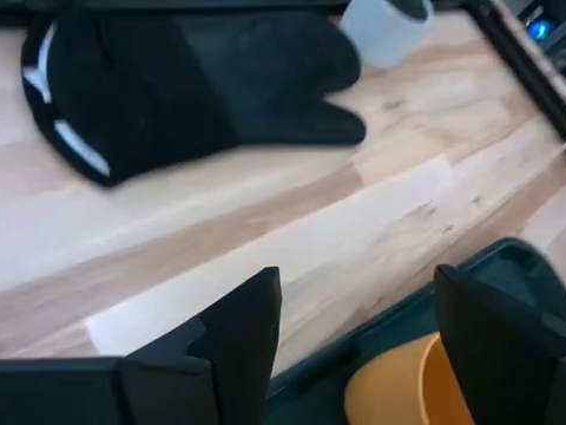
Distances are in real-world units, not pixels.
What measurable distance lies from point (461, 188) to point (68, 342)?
423 millimetres

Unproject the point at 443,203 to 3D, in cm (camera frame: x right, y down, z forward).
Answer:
(18.7, -1.0, 42.8)

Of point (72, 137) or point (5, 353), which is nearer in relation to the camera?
point (5, 353)

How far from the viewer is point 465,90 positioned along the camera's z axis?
560mm

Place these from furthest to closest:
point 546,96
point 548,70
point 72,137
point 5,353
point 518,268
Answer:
point 548,70, point 546,96, point 518,268, point 72,137, point 5,353

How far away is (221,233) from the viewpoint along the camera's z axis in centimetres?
30.6

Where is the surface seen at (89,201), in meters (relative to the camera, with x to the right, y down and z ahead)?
(-0.134, -0.008, 0.279)

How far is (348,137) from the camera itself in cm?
39.4

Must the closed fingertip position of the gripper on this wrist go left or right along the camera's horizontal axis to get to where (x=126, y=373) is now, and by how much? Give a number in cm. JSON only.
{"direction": "left", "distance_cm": 3.6}

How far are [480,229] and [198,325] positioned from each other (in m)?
0.442

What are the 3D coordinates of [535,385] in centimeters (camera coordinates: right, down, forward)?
(4.2, 2.9, 5.9)

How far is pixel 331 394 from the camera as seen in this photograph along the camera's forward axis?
28.1cm

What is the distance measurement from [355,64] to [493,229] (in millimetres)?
262

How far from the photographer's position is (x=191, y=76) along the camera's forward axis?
0.338m

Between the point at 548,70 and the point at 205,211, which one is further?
the point at 548,70

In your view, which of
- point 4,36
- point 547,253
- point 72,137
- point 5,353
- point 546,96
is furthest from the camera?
point 546,96

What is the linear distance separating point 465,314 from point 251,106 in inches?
11.96

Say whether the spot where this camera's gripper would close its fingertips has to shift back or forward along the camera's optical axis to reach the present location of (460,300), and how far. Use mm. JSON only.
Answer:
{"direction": "back", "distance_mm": 24}

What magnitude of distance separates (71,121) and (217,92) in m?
0.118

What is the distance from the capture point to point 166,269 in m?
0.278

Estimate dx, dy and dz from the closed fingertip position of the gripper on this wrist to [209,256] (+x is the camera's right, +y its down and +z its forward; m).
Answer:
(-0.076, 0.013, 0.186)

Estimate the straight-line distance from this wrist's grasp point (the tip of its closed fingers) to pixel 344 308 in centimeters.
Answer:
22.2

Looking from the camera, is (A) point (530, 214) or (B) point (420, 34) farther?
(A) point (530, 214)

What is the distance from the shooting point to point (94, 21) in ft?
1.056

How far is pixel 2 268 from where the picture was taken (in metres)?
0.243

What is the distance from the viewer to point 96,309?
0.825ft

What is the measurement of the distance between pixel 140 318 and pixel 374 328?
181mm
